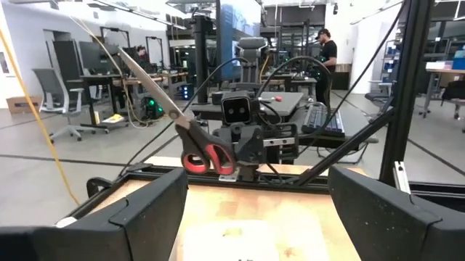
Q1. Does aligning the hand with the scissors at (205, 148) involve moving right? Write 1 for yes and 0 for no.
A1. 0

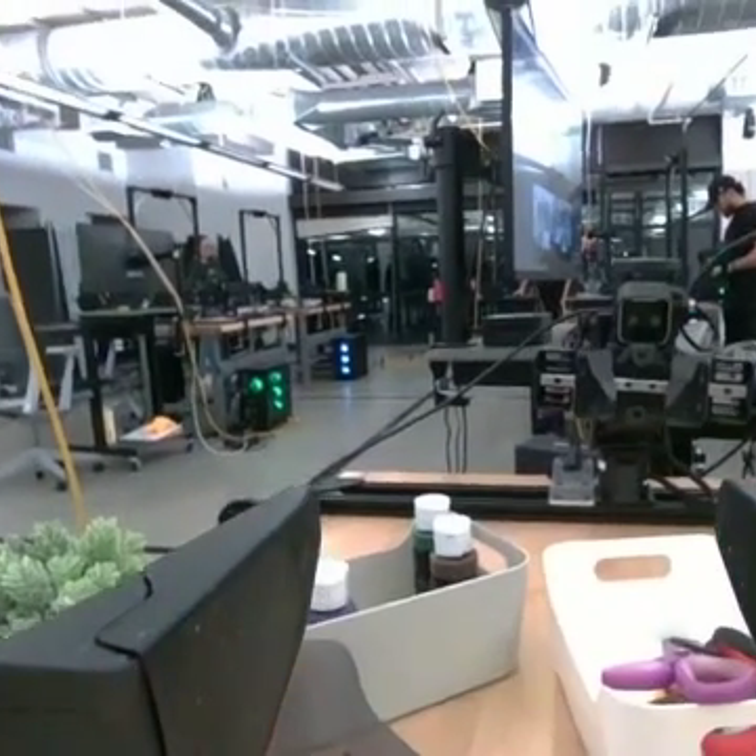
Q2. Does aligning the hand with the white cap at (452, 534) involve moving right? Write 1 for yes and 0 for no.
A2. 0

